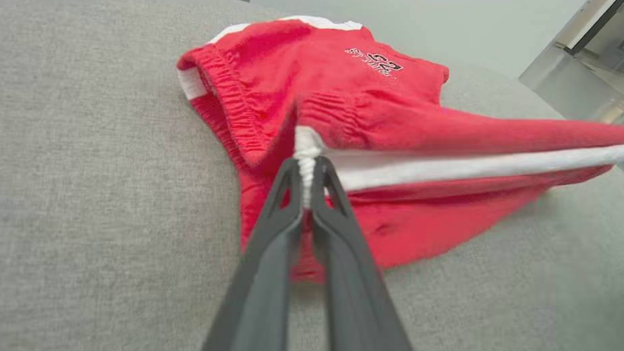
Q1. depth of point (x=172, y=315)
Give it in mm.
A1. It's roughly 133 mm from the lens.

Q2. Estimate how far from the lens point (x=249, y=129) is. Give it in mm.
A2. Maybe 175 mm.

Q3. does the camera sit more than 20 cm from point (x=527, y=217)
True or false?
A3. true

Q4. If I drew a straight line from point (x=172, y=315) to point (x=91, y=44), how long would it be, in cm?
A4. Straight line: 18.2 cm.

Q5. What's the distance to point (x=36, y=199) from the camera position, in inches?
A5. Roughly 5.3 in.

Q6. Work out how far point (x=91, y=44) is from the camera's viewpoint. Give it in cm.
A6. Roughly 20.2 cm from the viewpoint.

